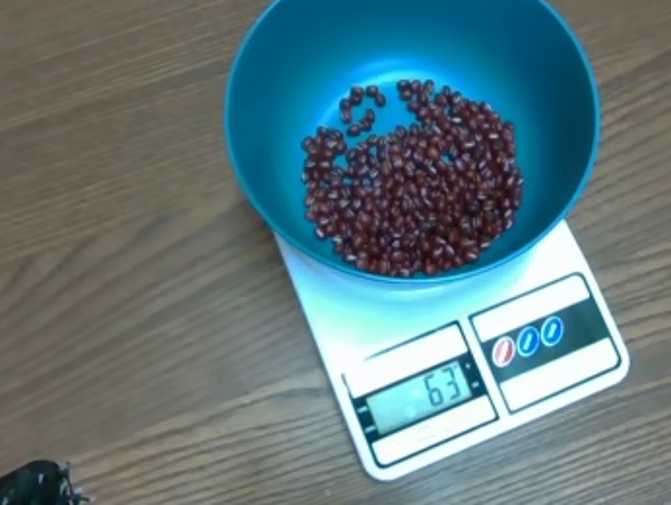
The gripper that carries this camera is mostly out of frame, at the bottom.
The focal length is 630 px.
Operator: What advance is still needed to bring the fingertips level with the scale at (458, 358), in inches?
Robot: About 8.2 inches along the axis.
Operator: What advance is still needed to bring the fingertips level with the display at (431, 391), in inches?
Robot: About 7.8 inches along the axis.
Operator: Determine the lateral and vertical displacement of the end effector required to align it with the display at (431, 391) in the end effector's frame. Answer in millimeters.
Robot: In the gripper's frame, pointing the fingers straight at the display at (431, 391) calls for a shift of 26 millimeters right and 126 millimeters down.
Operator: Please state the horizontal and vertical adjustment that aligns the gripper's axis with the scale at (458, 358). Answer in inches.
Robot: Aligning the claw with the scale at (458, 358) in the gripper's frame takes 1.6 inches right and 4.4 inches down.
